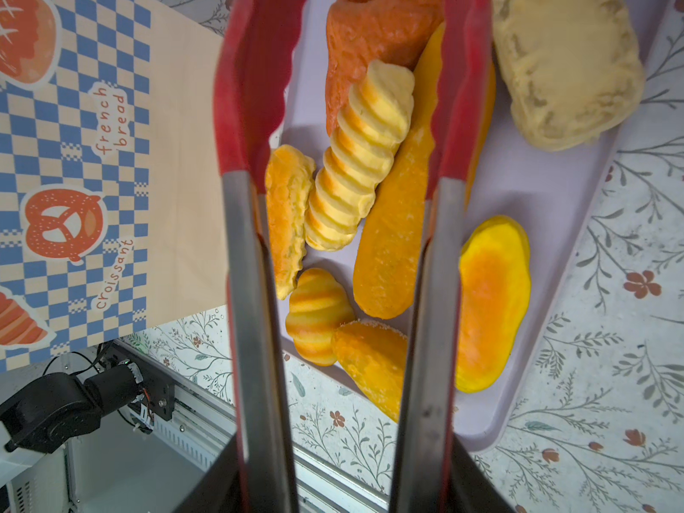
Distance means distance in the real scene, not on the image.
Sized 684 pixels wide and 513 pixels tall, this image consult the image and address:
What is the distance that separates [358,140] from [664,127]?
0.19 metres

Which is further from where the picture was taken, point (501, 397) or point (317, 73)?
point (317, 73)

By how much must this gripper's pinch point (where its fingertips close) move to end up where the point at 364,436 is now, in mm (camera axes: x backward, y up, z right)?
(-216, -133, 24)

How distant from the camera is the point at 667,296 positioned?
0.19 metres

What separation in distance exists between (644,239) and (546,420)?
0.474ft

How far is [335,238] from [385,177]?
0.06m

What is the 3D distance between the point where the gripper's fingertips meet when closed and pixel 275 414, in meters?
0.04

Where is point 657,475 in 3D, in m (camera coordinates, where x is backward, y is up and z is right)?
(-0.202, -0.144, 0.222)

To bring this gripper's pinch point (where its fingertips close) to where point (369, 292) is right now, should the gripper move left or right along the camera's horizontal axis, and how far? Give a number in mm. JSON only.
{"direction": "right", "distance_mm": 21}

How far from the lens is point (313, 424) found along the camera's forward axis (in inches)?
13.48

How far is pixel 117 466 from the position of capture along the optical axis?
0.60 meters

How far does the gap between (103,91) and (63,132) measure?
0.04 m

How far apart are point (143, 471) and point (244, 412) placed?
694 millimetres

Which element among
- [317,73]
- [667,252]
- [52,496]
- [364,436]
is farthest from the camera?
[52,496]

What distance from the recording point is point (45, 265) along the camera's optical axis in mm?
213

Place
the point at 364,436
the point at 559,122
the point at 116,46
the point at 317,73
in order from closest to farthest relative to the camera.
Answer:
1. the point at 559,122
2. the point at 116,46
3. the point at 317,73
4. the point at 364,436

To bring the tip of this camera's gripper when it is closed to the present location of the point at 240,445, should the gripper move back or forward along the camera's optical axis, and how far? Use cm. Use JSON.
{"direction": "back", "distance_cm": 3.2}

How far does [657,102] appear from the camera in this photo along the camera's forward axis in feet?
0.58

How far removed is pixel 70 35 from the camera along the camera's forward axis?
0.20m

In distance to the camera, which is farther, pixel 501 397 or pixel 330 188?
pixel 501 397

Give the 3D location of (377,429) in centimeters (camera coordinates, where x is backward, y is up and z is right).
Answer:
(-30.3, -16.9, 3.8)

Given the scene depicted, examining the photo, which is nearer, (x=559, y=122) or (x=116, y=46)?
(x=559, y=122)

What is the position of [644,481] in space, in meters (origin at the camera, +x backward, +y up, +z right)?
(-0.206, -0.150, 0.216)

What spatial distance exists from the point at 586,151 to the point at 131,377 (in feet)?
2.11

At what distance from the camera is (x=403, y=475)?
0.06 m

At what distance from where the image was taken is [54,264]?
21.8 cm

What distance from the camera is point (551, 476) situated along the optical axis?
0.23 m
